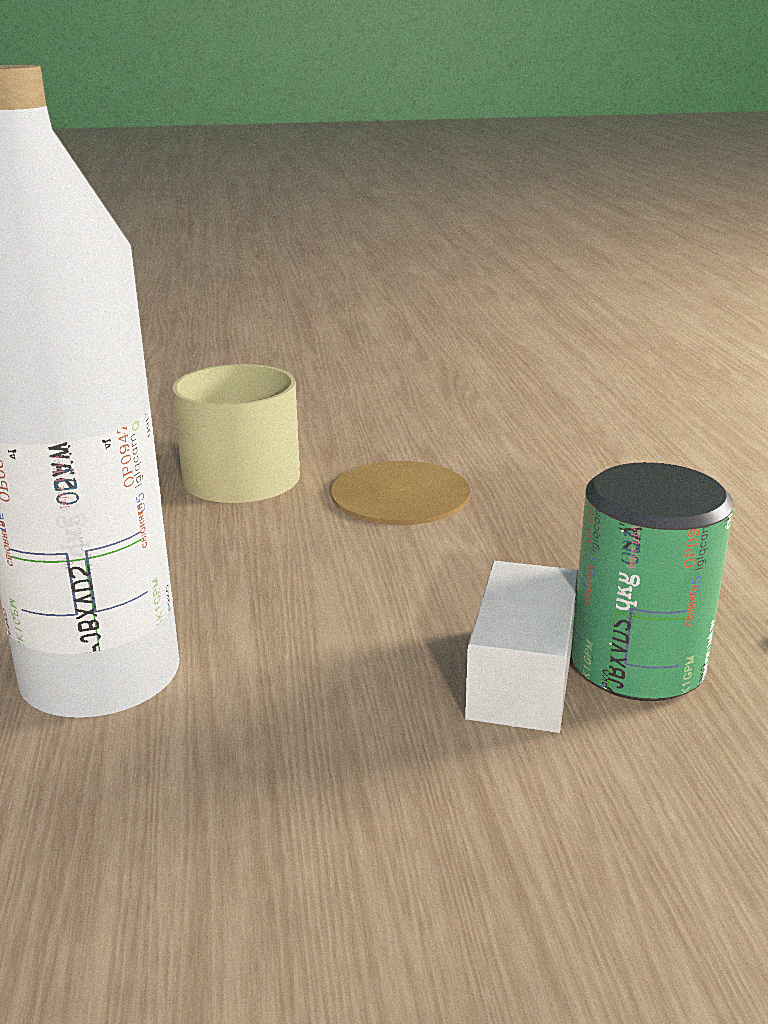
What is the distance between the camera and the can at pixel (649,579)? 509 millimeters
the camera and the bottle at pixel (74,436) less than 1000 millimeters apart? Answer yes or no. yes
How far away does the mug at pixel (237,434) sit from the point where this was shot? 741 millimeters
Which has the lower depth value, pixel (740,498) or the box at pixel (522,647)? the box at pixel (522,647)
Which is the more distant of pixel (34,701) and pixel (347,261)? pixel (347,261)
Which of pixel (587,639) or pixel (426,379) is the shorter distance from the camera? pixel (587,639)
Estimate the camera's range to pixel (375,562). 682 millimeters
